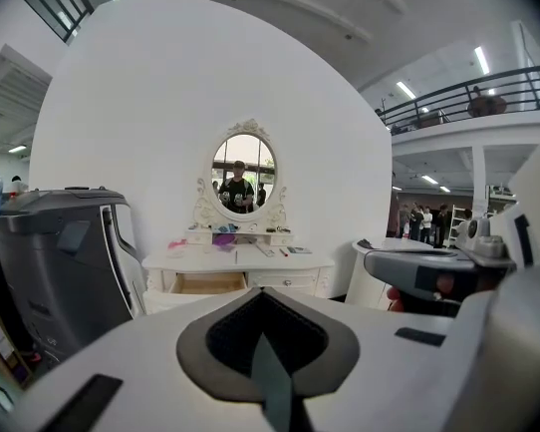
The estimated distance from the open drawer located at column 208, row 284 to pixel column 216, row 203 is 520mm.
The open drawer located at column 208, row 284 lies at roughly 679mm from the camera.
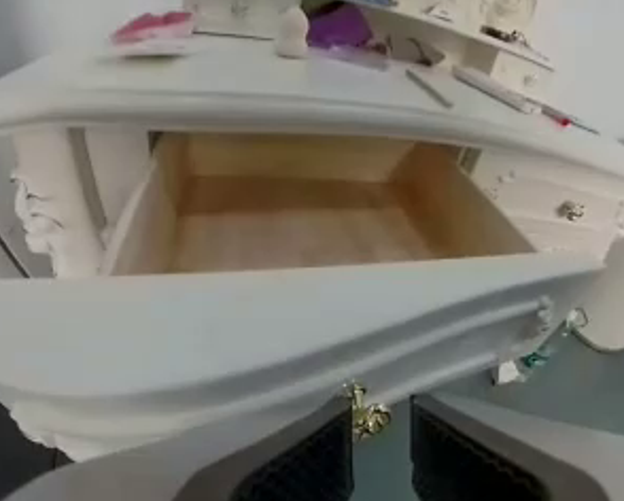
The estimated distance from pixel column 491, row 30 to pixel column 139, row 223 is 662mm.
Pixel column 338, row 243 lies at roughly 330mm from the camera.
